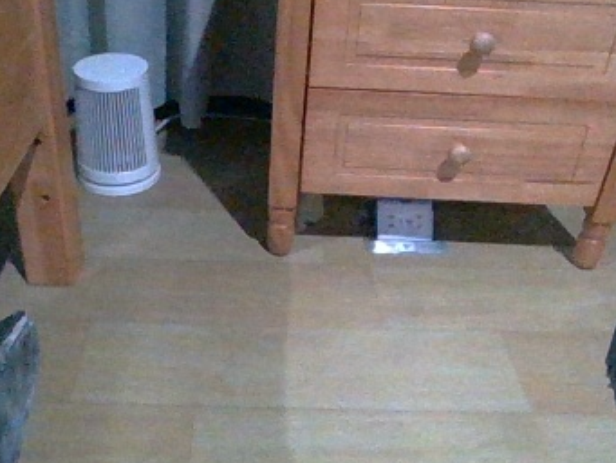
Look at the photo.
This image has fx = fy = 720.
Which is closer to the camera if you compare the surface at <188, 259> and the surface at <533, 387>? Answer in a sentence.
Looking at the surface at <188, 259> and the surface at <533, 387>, what sits nearer the lens is the surface at <533, 387>.

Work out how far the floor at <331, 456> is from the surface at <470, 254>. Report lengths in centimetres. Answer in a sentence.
Measured in 3D, the distance from the floor at <331, 456> to the surface at <470, 254> is 39.8 cm.

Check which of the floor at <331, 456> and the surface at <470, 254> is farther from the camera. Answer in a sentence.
Of the floor at <331, 456> and the surface at <470, 254>, the more distant from the viewpoint is the surface at <470, 254>.

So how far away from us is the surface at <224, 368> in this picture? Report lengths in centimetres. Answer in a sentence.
The depth at the surface at <224, 368> is 81.1 cm.

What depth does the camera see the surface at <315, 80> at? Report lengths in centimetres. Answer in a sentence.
The distance from the camera to the surface at <315, 80> is 84.3 cm.

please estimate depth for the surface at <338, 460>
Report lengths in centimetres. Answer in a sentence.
Seen from the camera, the surface at <338, 460> lies at a depth of 71.9 cm.

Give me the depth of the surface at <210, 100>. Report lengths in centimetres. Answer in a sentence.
The range from the camera to the surface at <210, 100> is 127.7 cm.

